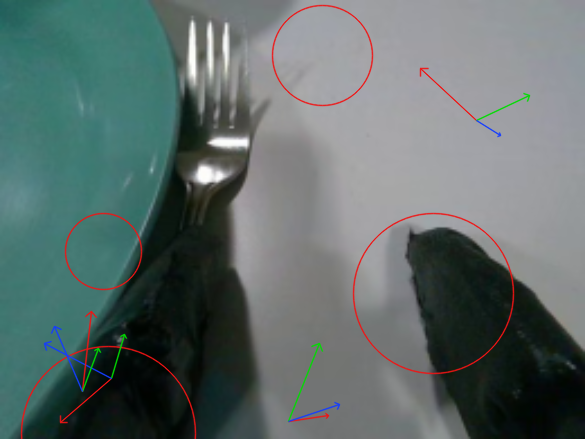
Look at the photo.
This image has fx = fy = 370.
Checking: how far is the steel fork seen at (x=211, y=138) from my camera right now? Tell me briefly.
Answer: Looks like 4.6 inches.
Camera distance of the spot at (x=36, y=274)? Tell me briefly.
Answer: 3.9 inches or so.
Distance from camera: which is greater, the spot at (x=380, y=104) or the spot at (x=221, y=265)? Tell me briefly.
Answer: It's the spot at (x=380, y=104).
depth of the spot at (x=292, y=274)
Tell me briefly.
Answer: The spot at (x=292, y=274) sits about 4.1 inches away.
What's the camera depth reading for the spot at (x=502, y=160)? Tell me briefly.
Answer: Maybe 4.7 inches.
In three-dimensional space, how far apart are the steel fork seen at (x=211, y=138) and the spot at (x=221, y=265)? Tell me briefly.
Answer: They're about 1.6 inches apart.
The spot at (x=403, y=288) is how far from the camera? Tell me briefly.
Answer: Its depth is about 4.0 inches.
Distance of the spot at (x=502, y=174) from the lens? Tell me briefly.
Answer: It's roughly 4.5 inches from the lens.
